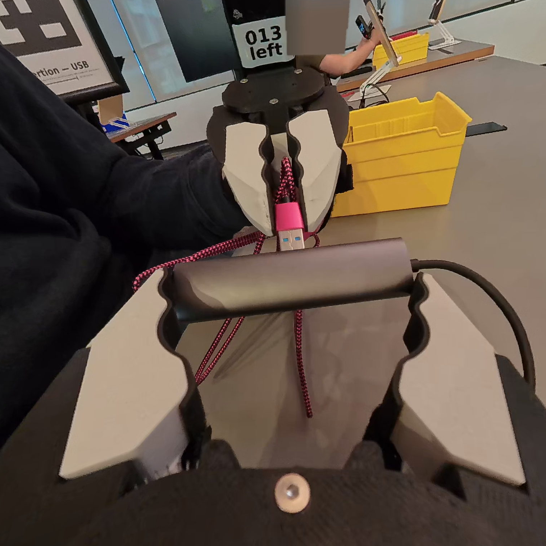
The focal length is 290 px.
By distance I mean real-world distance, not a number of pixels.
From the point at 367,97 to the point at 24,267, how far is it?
142.0cm

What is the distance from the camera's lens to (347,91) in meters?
1.625

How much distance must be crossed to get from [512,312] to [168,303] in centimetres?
14.7

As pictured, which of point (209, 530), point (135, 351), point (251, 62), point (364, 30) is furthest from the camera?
point (364, 30)

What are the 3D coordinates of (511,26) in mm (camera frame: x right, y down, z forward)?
(3010, -3065, 3686)

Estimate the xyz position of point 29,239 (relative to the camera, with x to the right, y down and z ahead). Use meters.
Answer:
(-0.226, -0.029, 0.291)

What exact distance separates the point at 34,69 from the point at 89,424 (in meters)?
0.829

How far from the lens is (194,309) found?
13.2cm

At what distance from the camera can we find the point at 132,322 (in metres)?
0.096

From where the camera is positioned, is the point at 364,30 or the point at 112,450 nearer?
the point at 112,450

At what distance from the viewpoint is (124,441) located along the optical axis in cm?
6.0

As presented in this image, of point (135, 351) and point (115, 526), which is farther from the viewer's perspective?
point (135, 351)

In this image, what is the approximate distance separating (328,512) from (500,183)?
50.3cm

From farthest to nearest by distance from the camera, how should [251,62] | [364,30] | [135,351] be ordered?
1. [364,30]
2. [251,62]
3. [135,351]

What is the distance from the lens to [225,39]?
3365 mm

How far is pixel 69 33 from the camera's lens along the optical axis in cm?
65.4

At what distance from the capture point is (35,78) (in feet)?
1.165

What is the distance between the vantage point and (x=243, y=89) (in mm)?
220

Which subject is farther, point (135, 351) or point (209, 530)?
point (135, 351)

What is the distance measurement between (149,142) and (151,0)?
255.7 cm

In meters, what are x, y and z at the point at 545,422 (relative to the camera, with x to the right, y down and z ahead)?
(0.062, 0.034, 0.059)

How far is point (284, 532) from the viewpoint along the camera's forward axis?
0.042 metres
